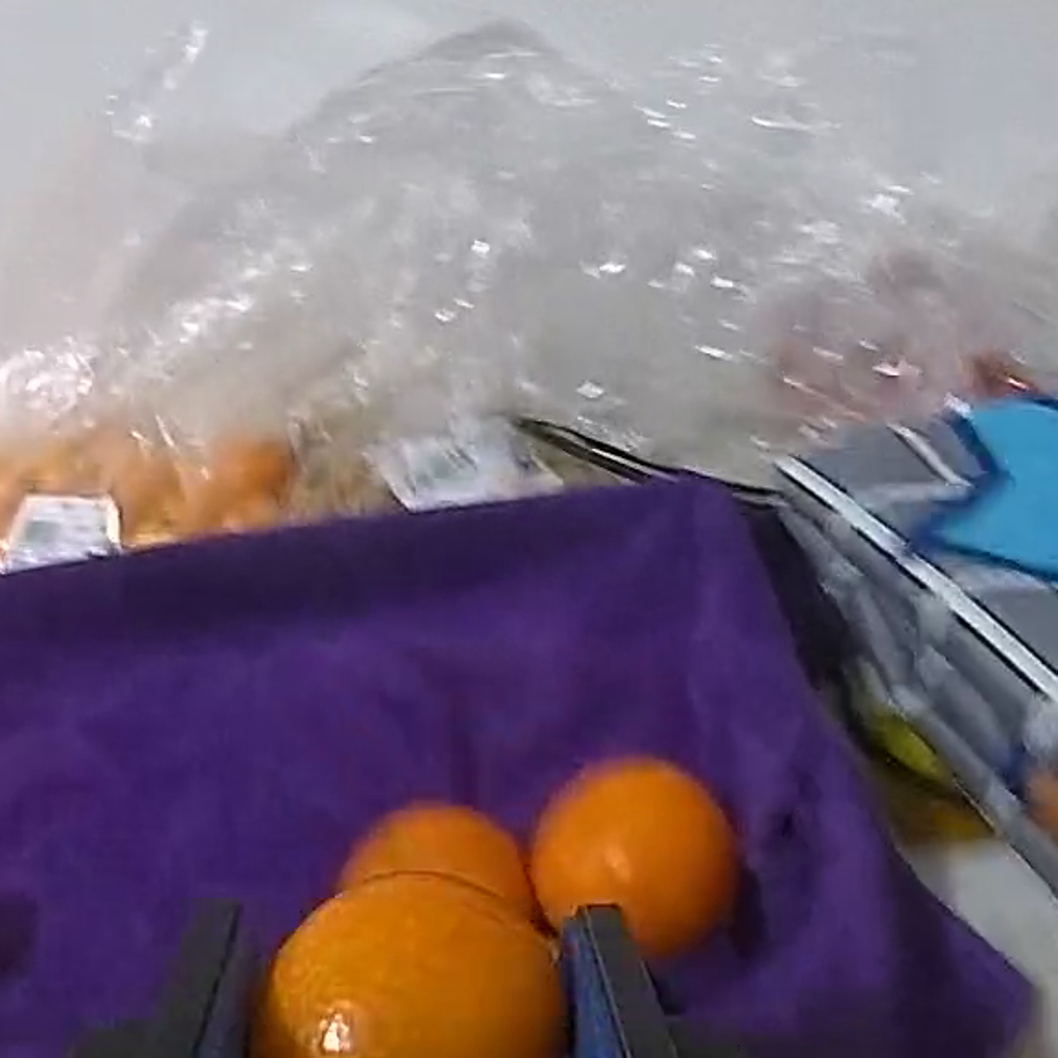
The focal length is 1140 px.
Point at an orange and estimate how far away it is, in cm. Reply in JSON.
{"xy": [637, 838], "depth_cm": 22.2}
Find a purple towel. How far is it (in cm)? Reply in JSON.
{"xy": [105, 746], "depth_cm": 34.3}
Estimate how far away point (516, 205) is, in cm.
41.9
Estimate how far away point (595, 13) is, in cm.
40.3
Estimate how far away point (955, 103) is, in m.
0.395
